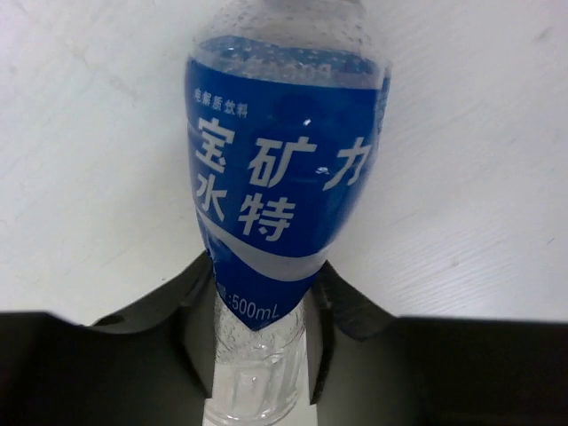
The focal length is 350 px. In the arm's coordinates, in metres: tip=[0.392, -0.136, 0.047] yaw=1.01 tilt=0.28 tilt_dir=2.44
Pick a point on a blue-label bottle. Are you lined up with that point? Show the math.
Blue-label bottle: at (280, 177)
Spot straight below the gripper: (264, 255)
Gap right in the image ≈ 0.005 m
Gap up in the image ≈ 0.055 m
Image right, in the arm's axes = (cos(yaw), sin(yaw)) = (cos(1.01), sin(1.01)) = (0.532, 0.847)
Image up, in the arm's axes = (-sin(yaw), cos(yaw)) = (-0.847, 0.532)
Move = gap right × image right + gap up × image up = 0.005 × (0.532, 0.847) + 0.055 × (-0.847, 0.532) = (-0.044, 0.033) m
Goal = tip + move = (0.392, -0.136) + (-0.044, 0.033) = (0.348, -0.103) m
Length of the move = √((-0.044)² + 0.033²) = 0.055 m
Lined up (within 0.02 m)? 0.055 ≥ 0.02, so no
